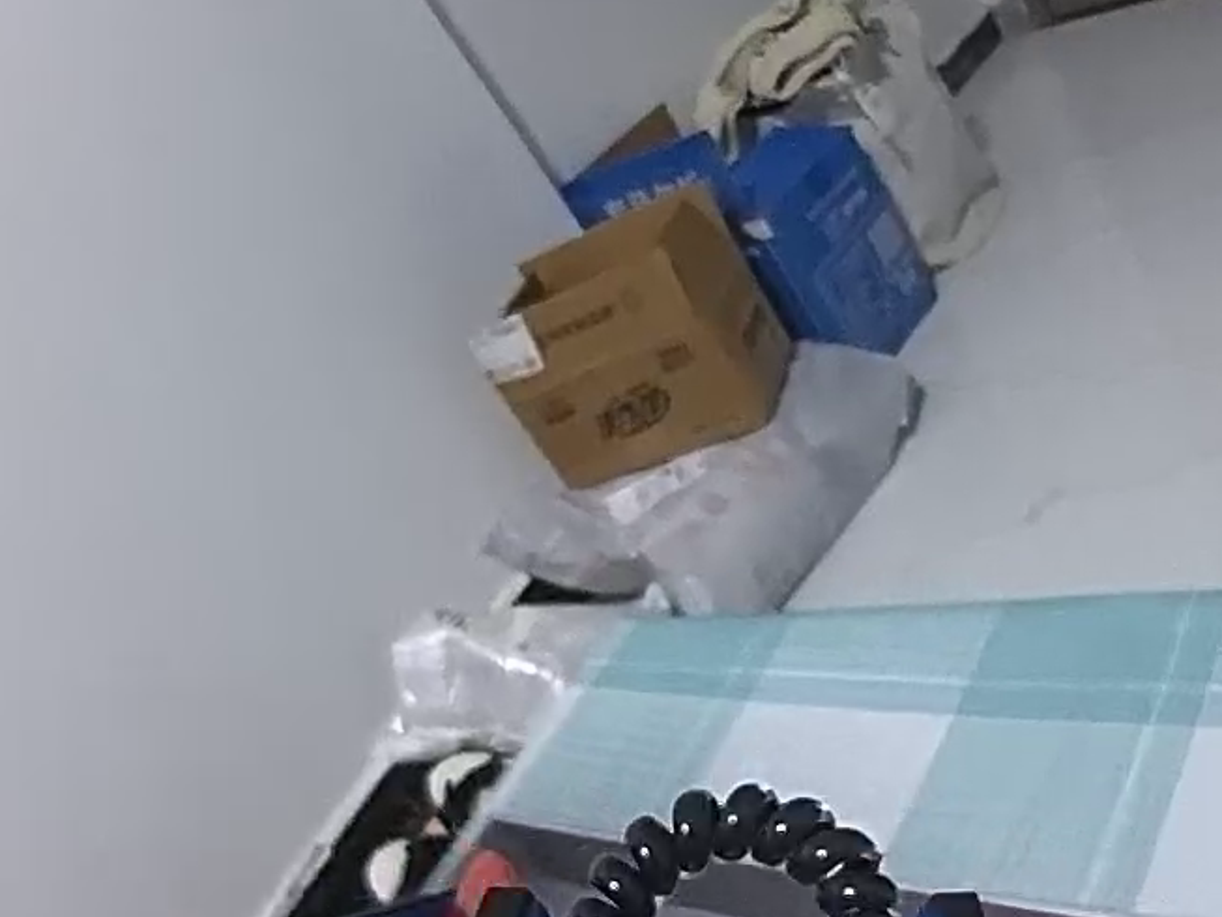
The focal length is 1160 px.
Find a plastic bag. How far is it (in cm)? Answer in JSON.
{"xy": [732, 526], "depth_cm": 111.0}
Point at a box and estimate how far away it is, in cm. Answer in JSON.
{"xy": [639, 339], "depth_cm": 113.3}
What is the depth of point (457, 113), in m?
1.249
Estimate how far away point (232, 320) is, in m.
1.052
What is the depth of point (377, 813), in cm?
114.0
